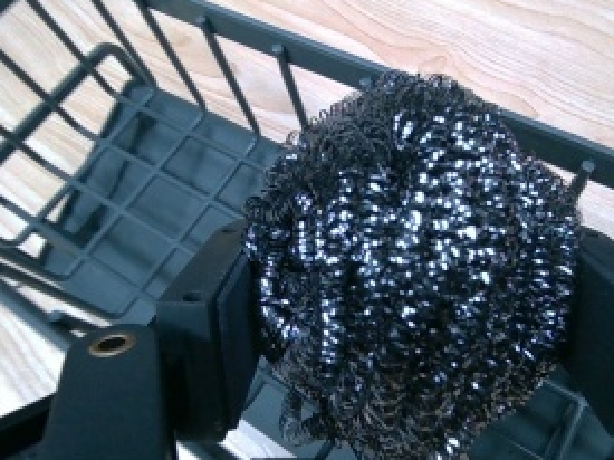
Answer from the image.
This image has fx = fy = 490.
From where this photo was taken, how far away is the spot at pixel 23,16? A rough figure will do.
13 inches
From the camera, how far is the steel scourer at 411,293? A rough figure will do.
3 inches
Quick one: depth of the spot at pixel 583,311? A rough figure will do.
3 inches
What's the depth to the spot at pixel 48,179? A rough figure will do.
10 inches
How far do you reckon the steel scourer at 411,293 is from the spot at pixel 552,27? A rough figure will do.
9 inches
